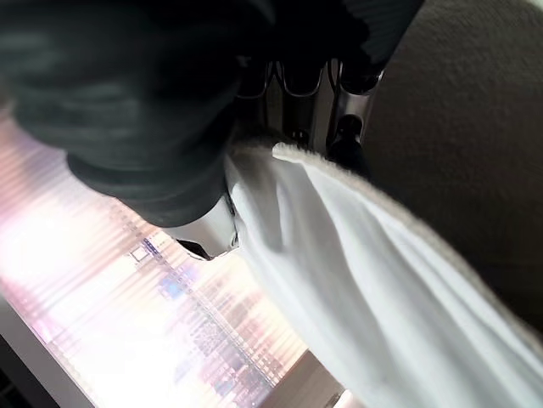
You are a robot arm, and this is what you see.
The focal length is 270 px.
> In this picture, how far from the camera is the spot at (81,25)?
About 8.4 centimetres.
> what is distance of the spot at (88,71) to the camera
About 9.4 centimetres.
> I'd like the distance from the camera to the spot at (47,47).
About 8.6 centimetres.
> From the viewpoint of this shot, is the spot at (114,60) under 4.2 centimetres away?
Nope.
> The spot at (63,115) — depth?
About 11.1 centimetres.
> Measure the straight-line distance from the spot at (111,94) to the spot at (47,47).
About 2.2 centimetres.
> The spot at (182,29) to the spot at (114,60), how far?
About 2.8 centimetres.
